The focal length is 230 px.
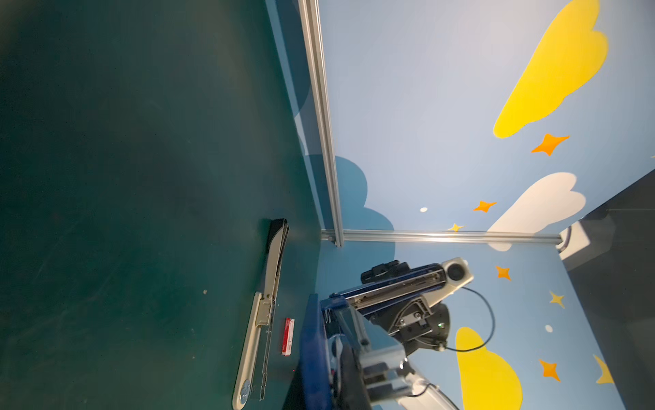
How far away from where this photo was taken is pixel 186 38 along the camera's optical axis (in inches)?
8.62

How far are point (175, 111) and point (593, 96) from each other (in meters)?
0.796

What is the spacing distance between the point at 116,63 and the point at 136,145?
5.0 cm

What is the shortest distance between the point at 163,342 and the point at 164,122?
177mm

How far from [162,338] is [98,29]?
0.214m

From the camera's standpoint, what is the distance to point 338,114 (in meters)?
0.575

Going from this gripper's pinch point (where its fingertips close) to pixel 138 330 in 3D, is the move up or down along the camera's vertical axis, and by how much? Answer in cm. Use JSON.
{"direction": "down", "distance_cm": 2.3}

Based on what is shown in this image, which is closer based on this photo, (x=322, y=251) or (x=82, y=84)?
(x=82, y=84)

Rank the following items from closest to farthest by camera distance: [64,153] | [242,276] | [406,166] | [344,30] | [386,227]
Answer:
[64,153] → [242,276] → [344,30] → [406,166] → [386,227]

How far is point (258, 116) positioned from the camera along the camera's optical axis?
0.369 meters

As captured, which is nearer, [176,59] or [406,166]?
[176,59]

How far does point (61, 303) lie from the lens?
5.15 inches

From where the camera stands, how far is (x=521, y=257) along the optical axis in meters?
0.905

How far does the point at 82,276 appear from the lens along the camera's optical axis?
14.0 centimetres

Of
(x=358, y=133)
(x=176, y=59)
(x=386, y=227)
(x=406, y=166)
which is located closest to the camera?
(x=176, y=59)

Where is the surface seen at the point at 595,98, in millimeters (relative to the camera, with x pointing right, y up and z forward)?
(599, 262, 504)

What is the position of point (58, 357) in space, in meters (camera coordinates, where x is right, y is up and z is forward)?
(-0.150, -0.069, 0.130)

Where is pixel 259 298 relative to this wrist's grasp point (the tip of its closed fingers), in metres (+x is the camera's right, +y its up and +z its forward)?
(-0.100, -0.057, 0.277)

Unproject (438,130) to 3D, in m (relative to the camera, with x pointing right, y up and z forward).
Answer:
(0.298, 0.228, 0.588)

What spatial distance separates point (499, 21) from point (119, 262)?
2.105 ft

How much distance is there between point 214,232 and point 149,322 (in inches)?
4.05

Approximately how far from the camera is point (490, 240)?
932 millimetres

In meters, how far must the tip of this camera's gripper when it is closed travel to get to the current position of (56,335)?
0.153

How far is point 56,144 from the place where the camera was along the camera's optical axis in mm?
127

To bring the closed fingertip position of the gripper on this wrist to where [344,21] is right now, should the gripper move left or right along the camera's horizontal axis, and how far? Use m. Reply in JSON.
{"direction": "right", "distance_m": 0.043}

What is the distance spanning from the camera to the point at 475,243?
943mm

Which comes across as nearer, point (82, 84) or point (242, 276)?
point (82, 84)
